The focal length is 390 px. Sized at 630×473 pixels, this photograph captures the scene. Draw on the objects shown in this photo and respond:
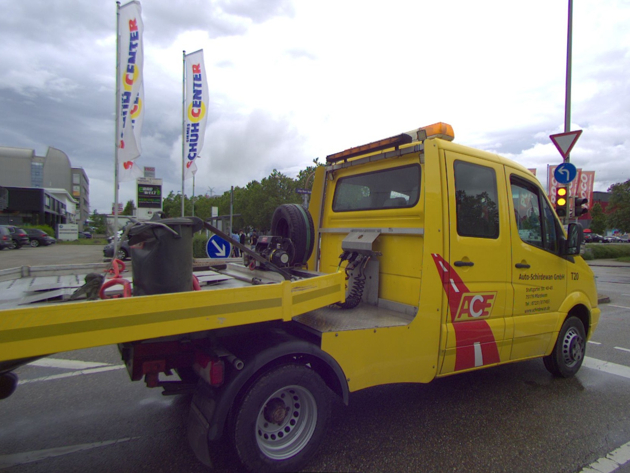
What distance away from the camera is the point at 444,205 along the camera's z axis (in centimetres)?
321

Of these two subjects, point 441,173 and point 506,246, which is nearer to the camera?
point 441,173

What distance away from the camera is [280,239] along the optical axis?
3.36 metres

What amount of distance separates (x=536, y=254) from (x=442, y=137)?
1590 millimetres

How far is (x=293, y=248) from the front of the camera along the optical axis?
3423 millimetres

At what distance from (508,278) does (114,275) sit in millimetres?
3350

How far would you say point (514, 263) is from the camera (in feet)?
11.9

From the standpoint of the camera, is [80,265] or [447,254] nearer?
[447,254]

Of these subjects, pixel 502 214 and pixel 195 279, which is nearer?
pixel 195 279

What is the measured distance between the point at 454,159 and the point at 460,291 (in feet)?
3.52

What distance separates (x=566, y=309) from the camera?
4639 millimetres

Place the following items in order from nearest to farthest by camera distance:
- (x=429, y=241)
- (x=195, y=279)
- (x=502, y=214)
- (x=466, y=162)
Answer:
(x=195, y=279), (x=429, y=241), (x=466, y=162), (x=502, y=214)

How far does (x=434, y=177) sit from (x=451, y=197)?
8.7 inches

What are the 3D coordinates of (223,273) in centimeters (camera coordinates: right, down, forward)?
(-77, 30, 329)

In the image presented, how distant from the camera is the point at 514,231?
12.3ft

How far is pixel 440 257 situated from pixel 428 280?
23cm

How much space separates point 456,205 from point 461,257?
440mm

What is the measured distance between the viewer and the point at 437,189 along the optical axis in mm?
3192

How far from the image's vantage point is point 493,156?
3.67 metres

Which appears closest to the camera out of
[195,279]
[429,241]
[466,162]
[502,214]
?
[195,279]

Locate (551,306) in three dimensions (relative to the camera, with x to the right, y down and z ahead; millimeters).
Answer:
(2519, 716, 4087)

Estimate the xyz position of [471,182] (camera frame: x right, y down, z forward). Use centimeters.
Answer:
(142, -47, 351)

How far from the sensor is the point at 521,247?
3.79m
